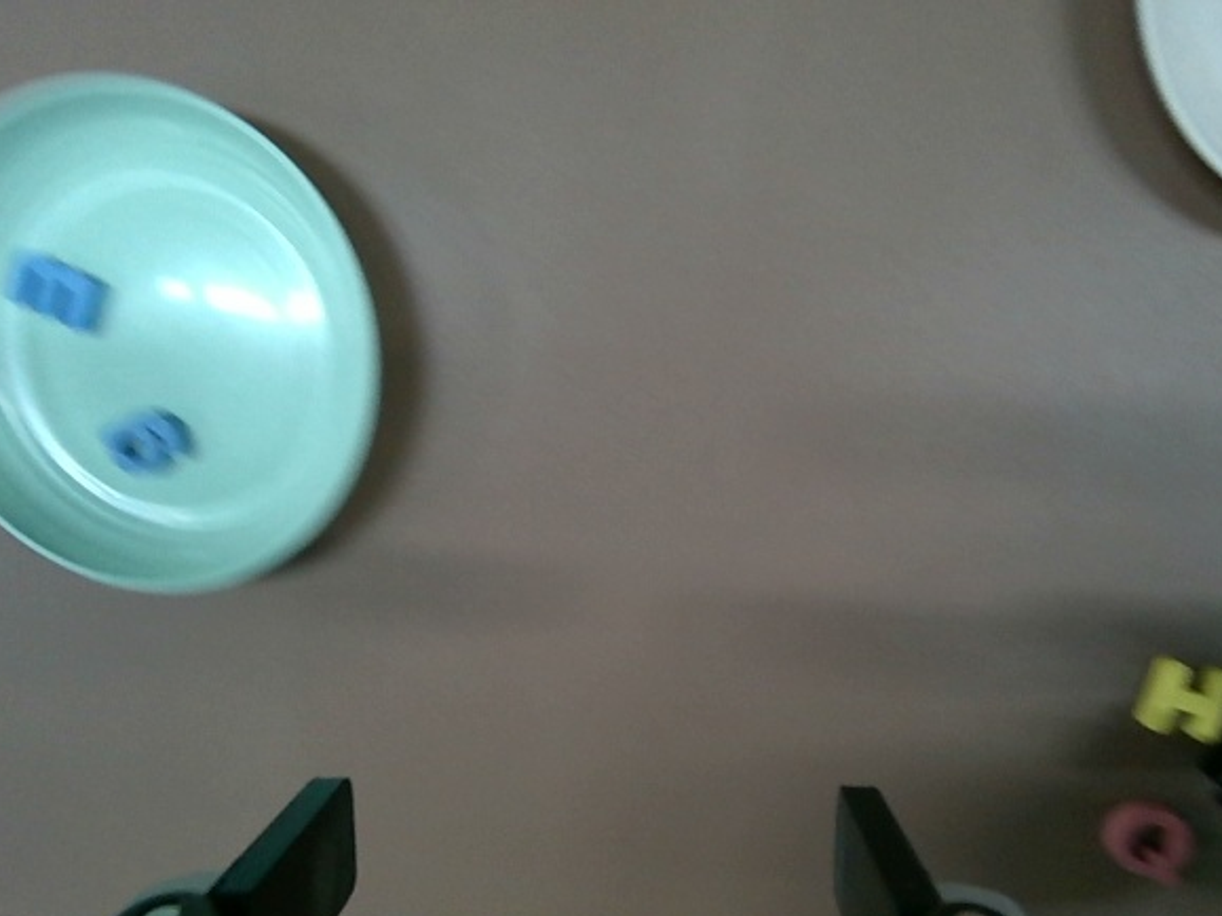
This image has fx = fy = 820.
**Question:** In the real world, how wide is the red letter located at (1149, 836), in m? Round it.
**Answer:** Roughly 0.04 m

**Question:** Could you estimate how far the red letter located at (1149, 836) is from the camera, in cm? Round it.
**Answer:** Roughly 36 cm

